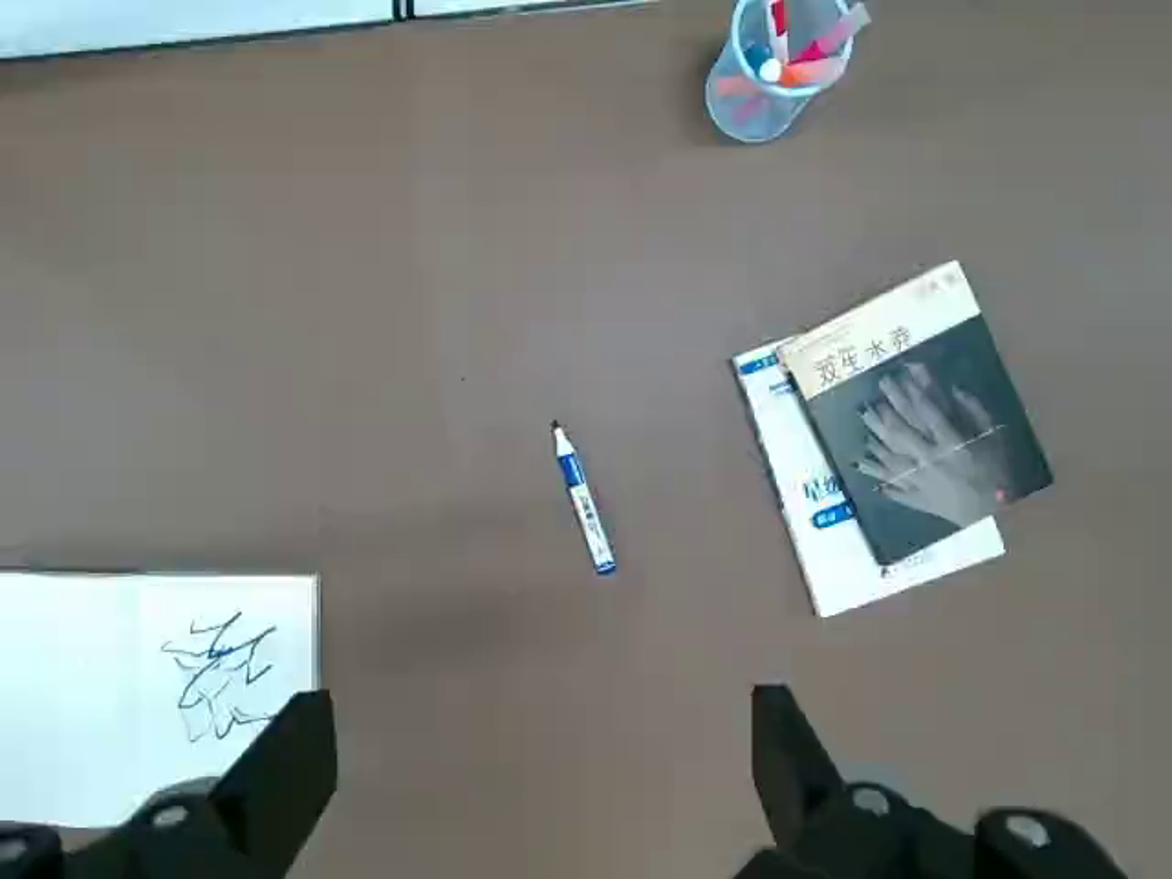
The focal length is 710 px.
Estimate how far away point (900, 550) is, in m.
0.60
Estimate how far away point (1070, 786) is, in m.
0.63
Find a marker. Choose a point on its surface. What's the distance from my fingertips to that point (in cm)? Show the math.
Where the fingertips would meet: at (549, 691), depth ≈ 15.6 cm
Marker: at (586, 499), depth ≈ 59.8 cm
Forward = object depth − fingertip depth = 59.8 − 15.6 = 44.2 cm
Right of the fingertips ≈ 0.7 cm
Down from the fingertips ≈ -0.7 cm
Total distance = √(forward² + right² + down²) = √(44.2² + 0.7² + (-0.7)²) = 44.2 cm
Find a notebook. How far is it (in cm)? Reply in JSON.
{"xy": [158, 696], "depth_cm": 59.5}
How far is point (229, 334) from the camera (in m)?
0.60
